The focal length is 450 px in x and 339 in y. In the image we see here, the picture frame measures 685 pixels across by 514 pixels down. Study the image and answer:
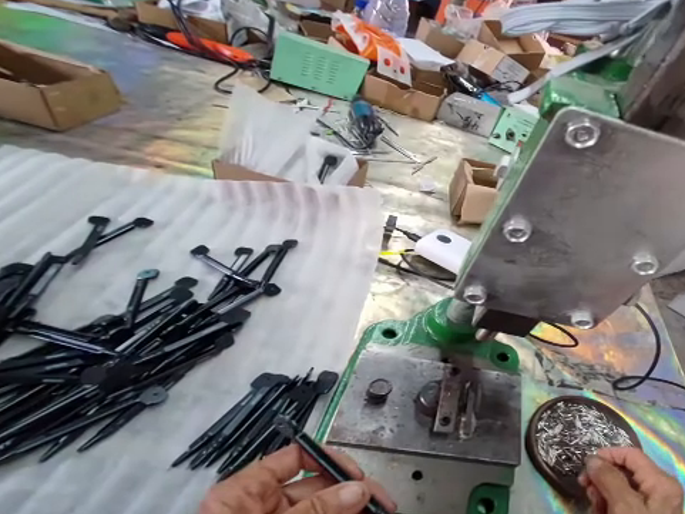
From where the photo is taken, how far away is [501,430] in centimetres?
34.8

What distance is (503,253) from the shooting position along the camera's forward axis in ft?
0.586

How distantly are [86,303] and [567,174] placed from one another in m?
0.464

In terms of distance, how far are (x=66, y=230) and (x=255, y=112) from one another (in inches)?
9.98

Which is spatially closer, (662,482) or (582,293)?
(582,293)

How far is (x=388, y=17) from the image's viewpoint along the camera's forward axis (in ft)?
3.427

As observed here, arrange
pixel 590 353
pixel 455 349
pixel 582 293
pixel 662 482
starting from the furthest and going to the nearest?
1. pixel 590 353
2. pixel 455 349
3. pixel 662 482
4. pixel 582 293

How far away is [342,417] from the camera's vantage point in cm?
35.9

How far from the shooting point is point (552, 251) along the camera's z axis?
16.8 centimetres

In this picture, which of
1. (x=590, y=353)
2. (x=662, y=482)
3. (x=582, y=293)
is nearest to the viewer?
(x=582, y=293)

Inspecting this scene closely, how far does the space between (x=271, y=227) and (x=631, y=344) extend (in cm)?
49.3

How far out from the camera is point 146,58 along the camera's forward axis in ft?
3.128

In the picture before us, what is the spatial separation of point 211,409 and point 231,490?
18.0 centimetres

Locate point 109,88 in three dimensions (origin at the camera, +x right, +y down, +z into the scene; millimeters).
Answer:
(-295, -305, 753)

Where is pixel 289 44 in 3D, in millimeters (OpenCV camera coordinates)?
(-85, -516, 907)

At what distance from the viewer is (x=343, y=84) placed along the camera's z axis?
3.058 ft

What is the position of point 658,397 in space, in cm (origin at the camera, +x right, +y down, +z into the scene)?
(35.1, 21.7, 42.9)

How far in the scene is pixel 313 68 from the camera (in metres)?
0.919

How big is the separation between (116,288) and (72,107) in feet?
1.210

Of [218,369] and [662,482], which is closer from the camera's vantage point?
[662,482]

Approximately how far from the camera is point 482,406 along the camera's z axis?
365mm

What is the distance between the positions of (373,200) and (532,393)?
346mm

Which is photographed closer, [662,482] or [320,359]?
[662,482]
